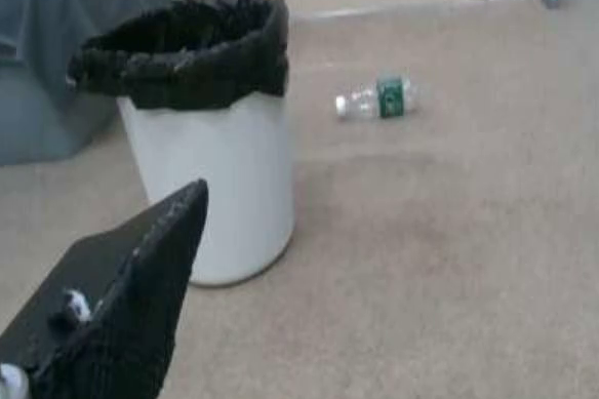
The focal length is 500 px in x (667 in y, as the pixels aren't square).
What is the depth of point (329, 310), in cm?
62.7
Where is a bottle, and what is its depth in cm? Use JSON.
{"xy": [386, 100], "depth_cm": 102.3}
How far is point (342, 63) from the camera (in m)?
1.294
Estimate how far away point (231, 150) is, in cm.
61.2
